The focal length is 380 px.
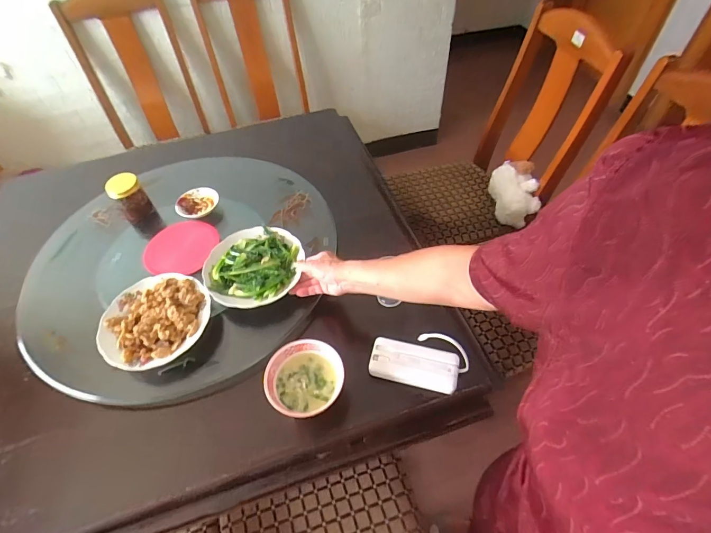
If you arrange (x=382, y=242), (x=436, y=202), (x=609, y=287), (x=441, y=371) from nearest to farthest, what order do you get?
(x=609, y=287)
(x=441, y=371)
(x=382, y=242)
(x=436, y=202)

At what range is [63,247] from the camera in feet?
3.111

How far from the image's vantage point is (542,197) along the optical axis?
4.242 ft

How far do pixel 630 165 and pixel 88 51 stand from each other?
2508mm

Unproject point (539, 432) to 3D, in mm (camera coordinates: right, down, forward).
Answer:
(117, 105, 242)

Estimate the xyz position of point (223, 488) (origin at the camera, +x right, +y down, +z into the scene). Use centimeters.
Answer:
(-21.2, 35.7, 61.3)

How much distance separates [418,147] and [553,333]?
2.703 meters

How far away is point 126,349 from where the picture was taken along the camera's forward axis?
69.2 centimetres

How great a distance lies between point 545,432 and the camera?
23.6cm

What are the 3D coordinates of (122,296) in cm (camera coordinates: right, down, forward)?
(-46.5, 6.1, 76.5)

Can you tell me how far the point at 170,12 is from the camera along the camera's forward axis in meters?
2.075

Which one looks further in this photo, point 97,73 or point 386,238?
point 97,73

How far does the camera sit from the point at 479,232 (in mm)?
1381

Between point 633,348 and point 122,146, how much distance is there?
8.679ft

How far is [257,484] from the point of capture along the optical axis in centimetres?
62.8

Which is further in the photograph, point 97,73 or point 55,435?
point 97,73

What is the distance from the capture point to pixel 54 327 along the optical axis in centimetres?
78.9

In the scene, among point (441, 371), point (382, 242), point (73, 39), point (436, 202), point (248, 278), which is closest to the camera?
point (441, 371)

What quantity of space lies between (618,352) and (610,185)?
0.097 metres

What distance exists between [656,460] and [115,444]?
33.94 inches

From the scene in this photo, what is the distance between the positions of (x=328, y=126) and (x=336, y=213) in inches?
22.77

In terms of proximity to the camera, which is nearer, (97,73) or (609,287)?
(609,287)

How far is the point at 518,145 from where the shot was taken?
55.55 inches
